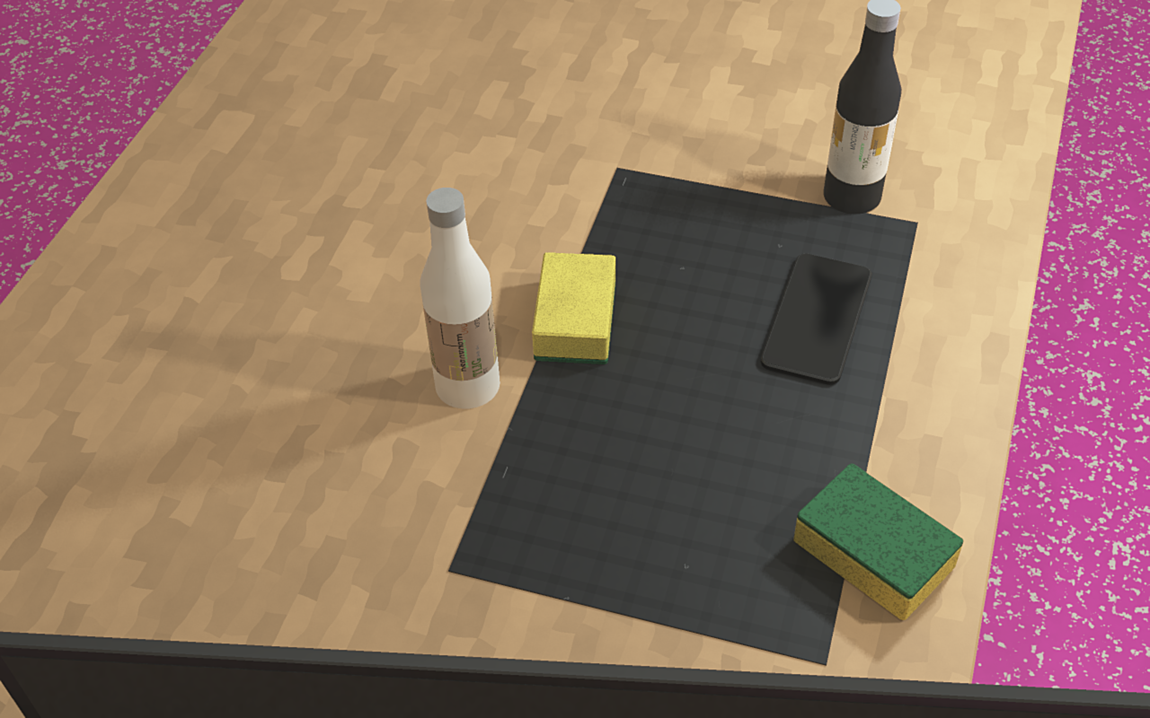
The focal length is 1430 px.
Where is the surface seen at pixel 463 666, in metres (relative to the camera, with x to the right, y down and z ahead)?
(-0.050, 0.139, 0.644)

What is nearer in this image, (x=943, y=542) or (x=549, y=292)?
(x=943, y=542)

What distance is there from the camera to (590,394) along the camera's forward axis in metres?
1.31

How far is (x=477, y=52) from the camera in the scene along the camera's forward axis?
65.14 inches

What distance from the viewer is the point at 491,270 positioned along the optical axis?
1422 mm

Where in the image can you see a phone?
[817, 319]

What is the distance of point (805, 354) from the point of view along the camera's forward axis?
1.33 meters

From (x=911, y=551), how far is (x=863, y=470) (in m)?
0.09

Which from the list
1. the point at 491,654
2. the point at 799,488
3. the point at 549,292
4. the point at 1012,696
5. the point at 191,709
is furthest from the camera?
the point at 549,292

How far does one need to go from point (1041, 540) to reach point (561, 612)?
3.725ft

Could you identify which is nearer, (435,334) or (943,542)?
(943,542)

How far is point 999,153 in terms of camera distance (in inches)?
59.84

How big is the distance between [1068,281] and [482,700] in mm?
1971

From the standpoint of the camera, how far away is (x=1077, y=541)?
2.06 m

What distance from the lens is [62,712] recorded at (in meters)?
0.70

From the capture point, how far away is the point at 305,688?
665 millimetres

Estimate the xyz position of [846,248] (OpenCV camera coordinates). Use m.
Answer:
(0.272, -0.111, 1.429)

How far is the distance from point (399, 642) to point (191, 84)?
0.78m
